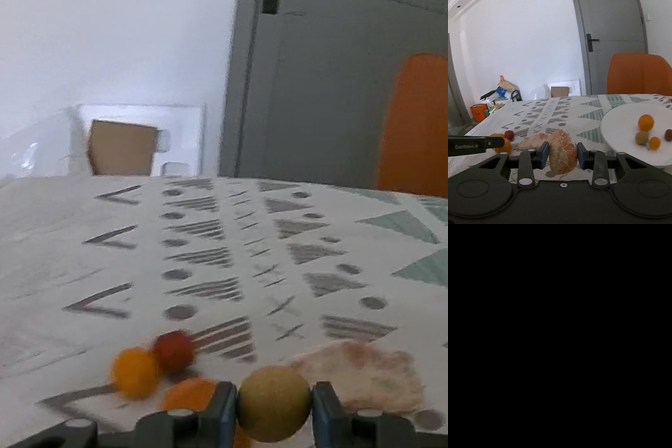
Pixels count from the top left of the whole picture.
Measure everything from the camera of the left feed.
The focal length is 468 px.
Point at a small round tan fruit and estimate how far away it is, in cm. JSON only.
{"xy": [274, 402], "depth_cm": 14.0}
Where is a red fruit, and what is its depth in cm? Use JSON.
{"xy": [174, 351], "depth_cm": 23.4}
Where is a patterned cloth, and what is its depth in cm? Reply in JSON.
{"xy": [218, 254], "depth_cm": 34.7}
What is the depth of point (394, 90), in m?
0.68
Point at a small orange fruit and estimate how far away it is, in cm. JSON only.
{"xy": [135, 373], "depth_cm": 21.8}
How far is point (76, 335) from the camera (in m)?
0.25
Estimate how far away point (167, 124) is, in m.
1.54
